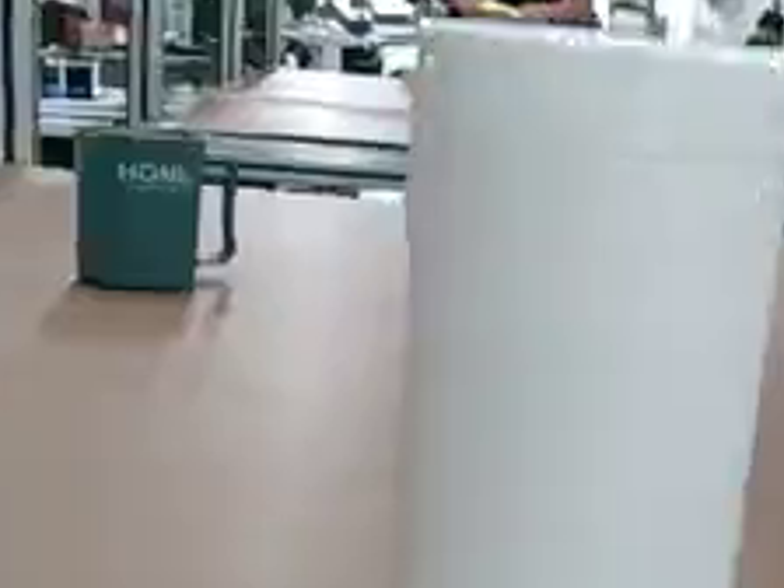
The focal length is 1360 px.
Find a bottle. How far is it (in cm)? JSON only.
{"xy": [596, 183], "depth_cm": 20.2}
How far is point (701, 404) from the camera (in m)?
0.22
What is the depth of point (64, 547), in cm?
46.3
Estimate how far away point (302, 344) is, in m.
0.77
